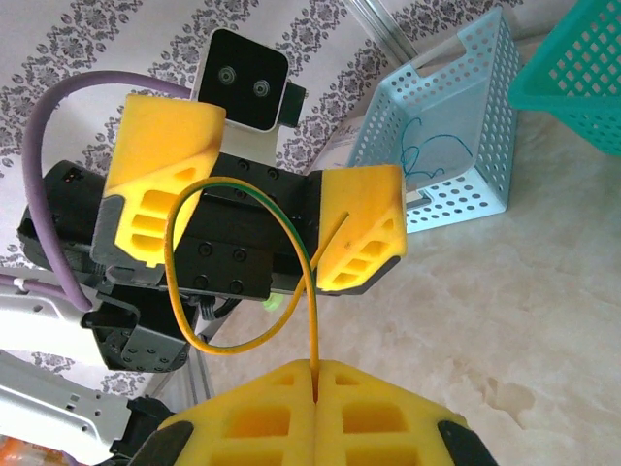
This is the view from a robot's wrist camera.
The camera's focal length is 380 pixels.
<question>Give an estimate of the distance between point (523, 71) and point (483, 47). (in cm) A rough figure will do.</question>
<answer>23cm</answer>
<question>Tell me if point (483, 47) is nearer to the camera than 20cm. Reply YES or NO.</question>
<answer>NO</answer>
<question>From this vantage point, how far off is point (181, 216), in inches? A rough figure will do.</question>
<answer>5in</answer>
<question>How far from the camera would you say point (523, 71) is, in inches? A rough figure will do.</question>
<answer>13in</answer>
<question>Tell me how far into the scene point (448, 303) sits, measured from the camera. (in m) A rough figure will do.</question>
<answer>0.39m</answer>
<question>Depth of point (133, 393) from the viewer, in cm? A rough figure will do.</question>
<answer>78cm</answer>
